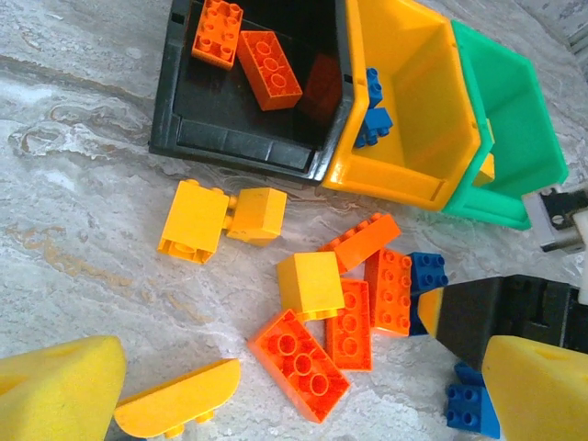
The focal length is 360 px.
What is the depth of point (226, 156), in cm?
23.6
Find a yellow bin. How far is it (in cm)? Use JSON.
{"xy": [427, 83], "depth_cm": 34.2}
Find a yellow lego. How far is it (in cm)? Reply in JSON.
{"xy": [310, 291], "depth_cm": 23.1}
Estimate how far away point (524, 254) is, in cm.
39.7
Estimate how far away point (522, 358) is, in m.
0.078
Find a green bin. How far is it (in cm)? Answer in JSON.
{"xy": [503, 86], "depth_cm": 39.6}
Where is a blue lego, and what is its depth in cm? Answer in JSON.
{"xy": [427, 270], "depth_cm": 29.9}
